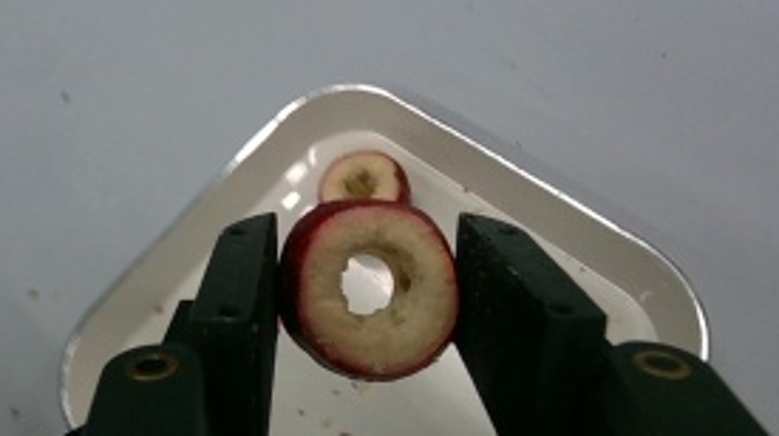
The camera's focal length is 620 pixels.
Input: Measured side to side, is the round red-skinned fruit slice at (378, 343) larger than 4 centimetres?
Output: No
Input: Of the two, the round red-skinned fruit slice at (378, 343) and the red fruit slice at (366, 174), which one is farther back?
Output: The red fruit slice
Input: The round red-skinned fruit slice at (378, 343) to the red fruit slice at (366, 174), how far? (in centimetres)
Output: Approximately 12.1 centimetres
